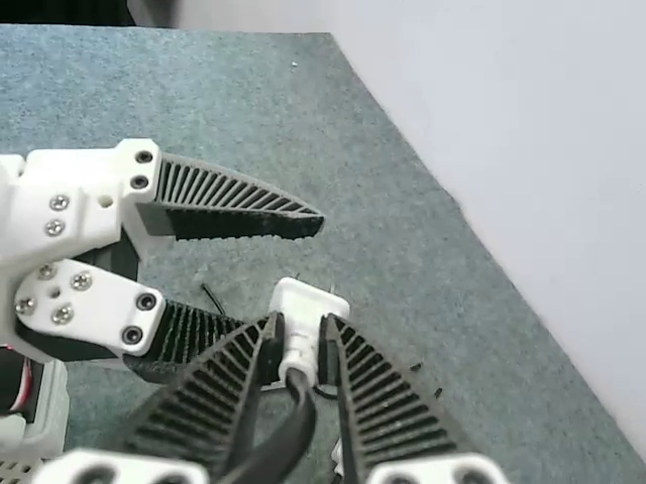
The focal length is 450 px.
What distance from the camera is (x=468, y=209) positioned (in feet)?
2.001

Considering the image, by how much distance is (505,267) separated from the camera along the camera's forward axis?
1.910 ft

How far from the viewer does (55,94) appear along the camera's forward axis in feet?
1.642

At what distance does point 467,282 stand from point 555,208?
128 millimetres

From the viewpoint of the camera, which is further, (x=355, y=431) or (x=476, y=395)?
(x=476, y=395)

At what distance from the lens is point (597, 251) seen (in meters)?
0.483

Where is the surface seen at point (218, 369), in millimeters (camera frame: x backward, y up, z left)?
(-100, -28, 25)

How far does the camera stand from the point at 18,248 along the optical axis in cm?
12.3

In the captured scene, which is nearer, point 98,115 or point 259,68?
point 98,115

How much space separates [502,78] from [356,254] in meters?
0.266

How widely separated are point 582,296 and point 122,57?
61.8cm

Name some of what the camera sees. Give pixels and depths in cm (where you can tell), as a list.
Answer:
- black cable (288,424)
- white two-prong plug (303,303): 13.1 cm

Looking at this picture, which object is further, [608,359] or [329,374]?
[608,359]

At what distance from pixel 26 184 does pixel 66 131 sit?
40.2cm

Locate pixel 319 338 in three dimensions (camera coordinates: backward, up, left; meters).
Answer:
(-0.123, -0.026, 0.004)

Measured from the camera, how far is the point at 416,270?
53.0 centimetres

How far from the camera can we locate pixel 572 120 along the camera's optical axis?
473 mm

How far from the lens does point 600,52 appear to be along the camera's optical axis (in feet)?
1.436
